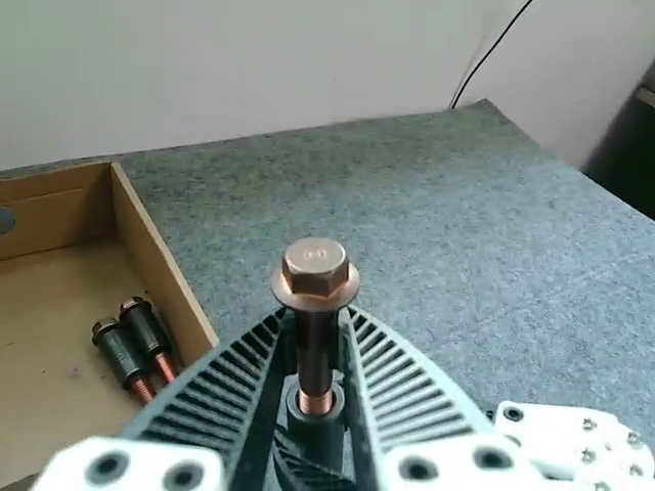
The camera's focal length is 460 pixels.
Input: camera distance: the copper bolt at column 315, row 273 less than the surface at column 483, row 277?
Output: yep
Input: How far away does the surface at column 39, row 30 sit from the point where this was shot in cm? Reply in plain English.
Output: Close to 33.3 centimeters.
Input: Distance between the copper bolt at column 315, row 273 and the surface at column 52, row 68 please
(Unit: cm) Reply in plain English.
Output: Straight line: 35.1 centimeters.
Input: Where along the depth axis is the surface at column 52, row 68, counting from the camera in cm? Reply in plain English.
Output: Its depth is about 35.6 centimeters.
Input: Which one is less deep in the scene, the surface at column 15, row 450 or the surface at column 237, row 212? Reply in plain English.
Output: the surface at column 15, row 450
